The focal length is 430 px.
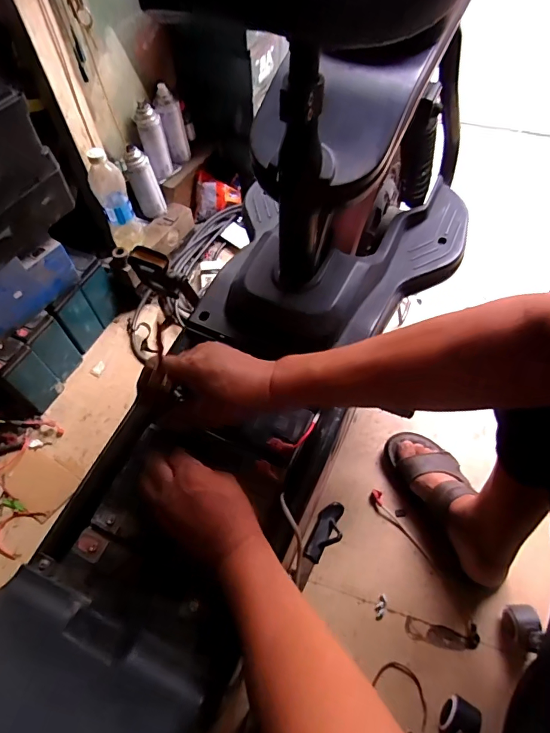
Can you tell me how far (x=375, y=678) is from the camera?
65.3cm

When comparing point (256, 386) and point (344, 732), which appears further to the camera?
point (256, 386)

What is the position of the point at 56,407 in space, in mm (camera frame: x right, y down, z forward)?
(-468, 88, 923)

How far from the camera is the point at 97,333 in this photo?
3.282ft

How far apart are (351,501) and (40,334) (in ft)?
2.212

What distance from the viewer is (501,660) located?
2.185 feet

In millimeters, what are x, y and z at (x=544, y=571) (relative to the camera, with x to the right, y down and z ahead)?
(436, 331, 696)

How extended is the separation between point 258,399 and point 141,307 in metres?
0.694

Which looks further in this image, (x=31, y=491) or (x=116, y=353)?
(x=116, y=353)

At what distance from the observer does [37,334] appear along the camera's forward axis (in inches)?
32.75

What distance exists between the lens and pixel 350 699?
28.2cm

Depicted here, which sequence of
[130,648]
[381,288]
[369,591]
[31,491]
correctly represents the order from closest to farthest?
[130,648] → [381,288] → [369,591] → [31,491]

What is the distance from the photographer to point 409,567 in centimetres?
74.0

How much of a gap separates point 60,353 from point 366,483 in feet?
2.233

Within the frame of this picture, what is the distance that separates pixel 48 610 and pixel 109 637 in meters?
0.071

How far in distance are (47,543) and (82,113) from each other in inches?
30.36

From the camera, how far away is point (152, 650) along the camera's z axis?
40.2 centimetres

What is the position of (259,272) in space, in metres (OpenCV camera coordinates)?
(-0.021, -0.125, 0.575)

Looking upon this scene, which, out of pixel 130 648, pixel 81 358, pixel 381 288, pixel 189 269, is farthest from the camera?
pixel 189 269

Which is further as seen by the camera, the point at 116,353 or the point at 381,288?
the point at 116,353

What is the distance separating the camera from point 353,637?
2.236 ft

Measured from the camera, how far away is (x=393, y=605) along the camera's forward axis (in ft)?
2.325

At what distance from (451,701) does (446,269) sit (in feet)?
2.072
